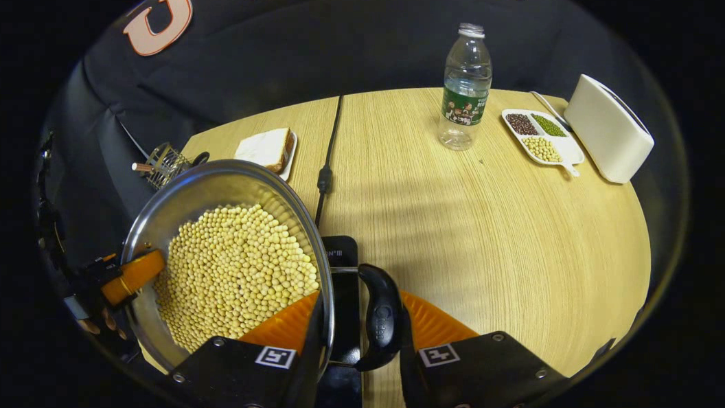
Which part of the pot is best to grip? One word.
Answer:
Handle
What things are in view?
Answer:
A metal pot of soybeans, a clear plastic bottle, a divided white tray of beans, a white toaster-like object, bread on a plate, a wire basket and a black cable are on or around a wooden table.
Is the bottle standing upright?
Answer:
Yes, the bottle is standing upright on the table.
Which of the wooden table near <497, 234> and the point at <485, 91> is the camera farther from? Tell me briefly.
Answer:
The wooden table near <497, 234> is farther.
